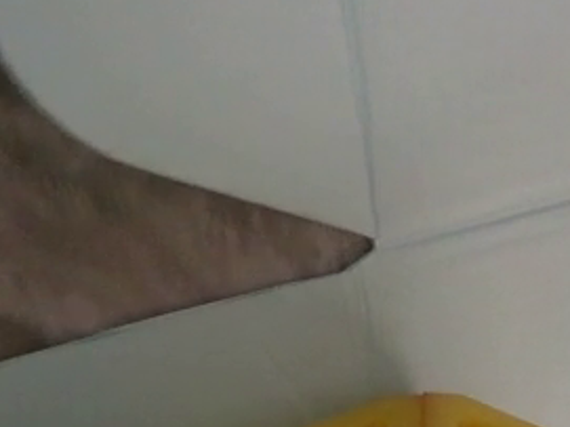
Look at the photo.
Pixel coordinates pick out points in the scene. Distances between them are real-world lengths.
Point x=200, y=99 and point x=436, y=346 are 1.6 in apart.
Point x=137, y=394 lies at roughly 3.4 in from the camera.
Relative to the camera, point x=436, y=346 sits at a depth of 3.9 in.
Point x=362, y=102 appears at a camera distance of 3.6 in.
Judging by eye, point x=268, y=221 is 3.6 in from the camera.
